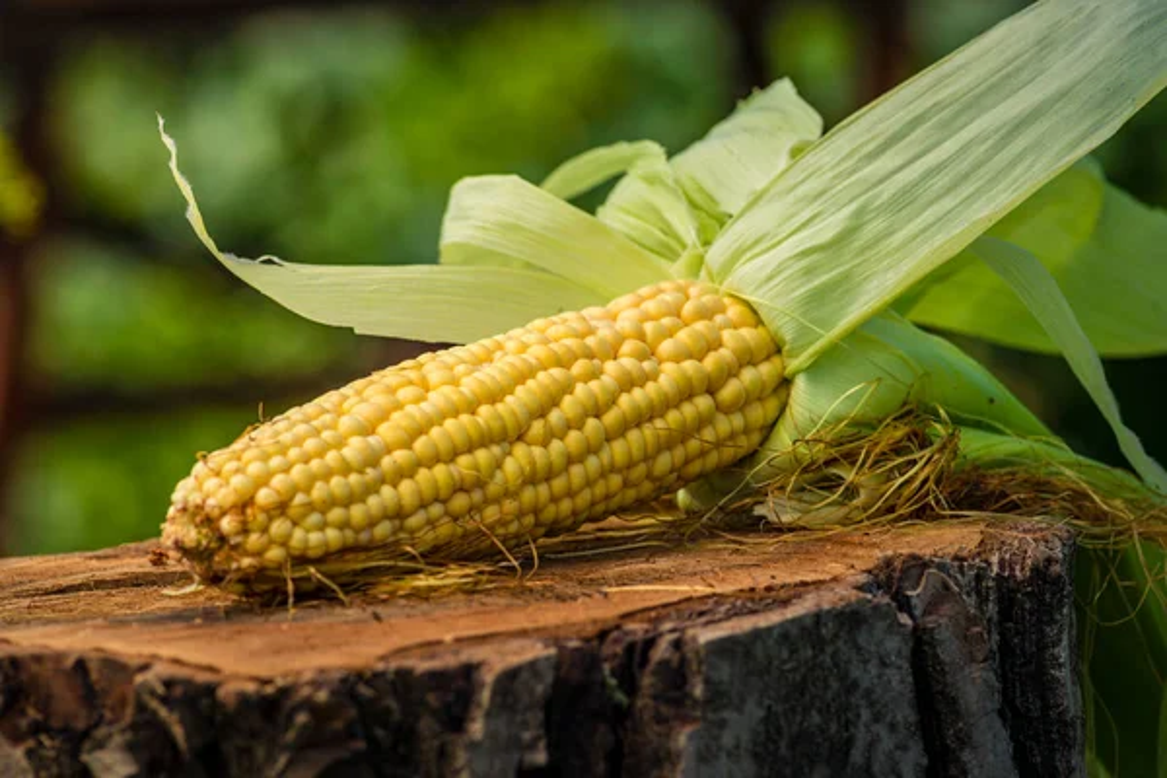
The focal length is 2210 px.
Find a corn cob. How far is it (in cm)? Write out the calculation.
Position in the image: (491, 438)
Edges: (164, 531), (777, 356)
Apparent size = sqrt((777 - 164)^2 + (531 - 356)^2) = 637 px
Real size ≈ 17.0 cm
Depth = focal length * real size / apparent size = 2210 * 17.0 / 637 = 59.0 cm
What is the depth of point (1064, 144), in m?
0.627
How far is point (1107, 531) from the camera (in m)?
0.639
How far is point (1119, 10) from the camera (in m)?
0.640
